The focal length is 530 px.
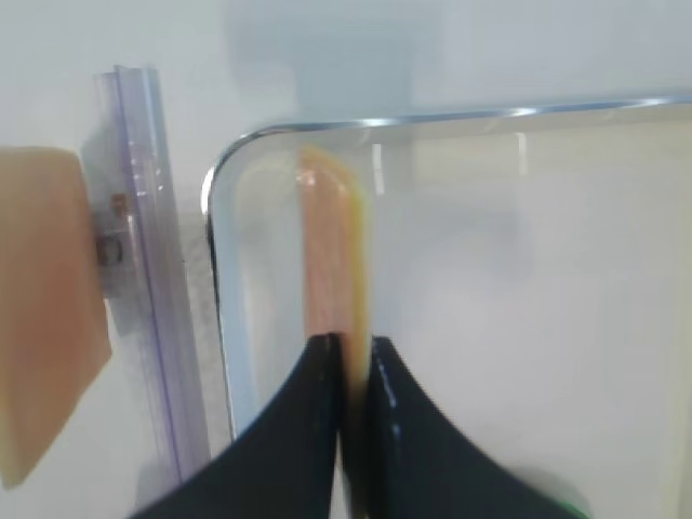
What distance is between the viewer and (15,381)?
13.4cm

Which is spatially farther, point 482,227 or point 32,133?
point 482,227

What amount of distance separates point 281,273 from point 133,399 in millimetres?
85

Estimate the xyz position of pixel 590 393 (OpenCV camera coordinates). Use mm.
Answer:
(124, 80, 271)

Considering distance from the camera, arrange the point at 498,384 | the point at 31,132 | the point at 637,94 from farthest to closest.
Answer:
the point at 498,384 → the point at 637,94 → the point at 31,132

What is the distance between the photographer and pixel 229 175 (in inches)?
8.50

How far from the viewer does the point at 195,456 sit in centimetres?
24.5

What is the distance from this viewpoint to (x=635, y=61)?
0.229 metres

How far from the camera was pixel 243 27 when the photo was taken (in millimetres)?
201

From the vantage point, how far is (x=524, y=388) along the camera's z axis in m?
0.265

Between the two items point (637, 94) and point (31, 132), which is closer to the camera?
point (31, 132)

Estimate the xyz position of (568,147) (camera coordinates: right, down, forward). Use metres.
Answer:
(0.098, -0.039, 0.236)

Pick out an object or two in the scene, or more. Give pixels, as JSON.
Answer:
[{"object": "cheese", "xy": [332, 254]}]

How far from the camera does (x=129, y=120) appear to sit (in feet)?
0.666

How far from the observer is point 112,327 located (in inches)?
8.77

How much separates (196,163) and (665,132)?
20.6 centimetres

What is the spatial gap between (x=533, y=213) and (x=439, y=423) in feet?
0.589
